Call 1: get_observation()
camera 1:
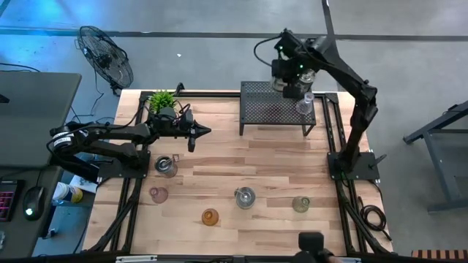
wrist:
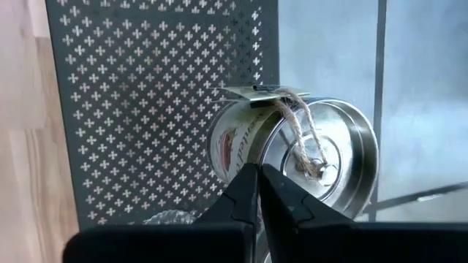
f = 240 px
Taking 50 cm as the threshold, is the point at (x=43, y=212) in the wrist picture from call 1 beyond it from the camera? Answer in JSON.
{"answer": false}

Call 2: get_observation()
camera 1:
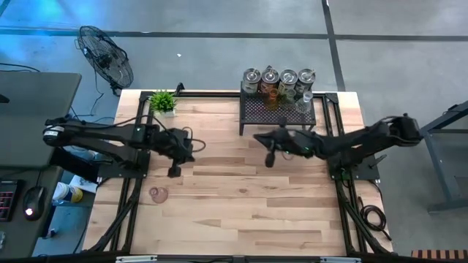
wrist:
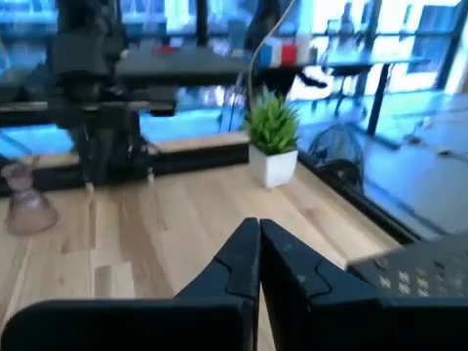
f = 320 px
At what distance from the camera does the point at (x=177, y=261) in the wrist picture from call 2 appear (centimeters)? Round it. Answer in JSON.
{"answer_cm": 41}

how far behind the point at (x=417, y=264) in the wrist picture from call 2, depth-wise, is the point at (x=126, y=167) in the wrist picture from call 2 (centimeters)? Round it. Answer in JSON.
{"answer_cm": 38}

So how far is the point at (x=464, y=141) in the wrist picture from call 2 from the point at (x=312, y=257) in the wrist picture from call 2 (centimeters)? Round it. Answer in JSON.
{"answer_cm": 401}

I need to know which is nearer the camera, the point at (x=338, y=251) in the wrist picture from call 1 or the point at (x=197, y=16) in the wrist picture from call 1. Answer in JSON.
{"answer": "point at (x=338, y=251) in the wrist picture from call 1"}

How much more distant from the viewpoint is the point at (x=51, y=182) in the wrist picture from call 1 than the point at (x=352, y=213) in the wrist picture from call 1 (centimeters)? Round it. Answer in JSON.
{"answer_cm": 18}

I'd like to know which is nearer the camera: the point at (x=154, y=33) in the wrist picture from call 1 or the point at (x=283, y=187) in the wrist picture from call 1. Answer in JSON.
{"answer": "point at (x=283, y=187) in the wrist picture from call 1"}

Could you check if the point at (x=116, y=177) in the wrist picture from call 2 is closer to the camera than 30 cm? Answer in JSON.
{"answer": false}

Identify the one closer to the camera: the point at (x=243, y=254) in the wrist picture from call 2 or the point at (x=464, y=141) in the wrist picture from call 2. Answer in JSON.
{"answer": "point at (x=243, y=254) in the wrist picture from call 2"}

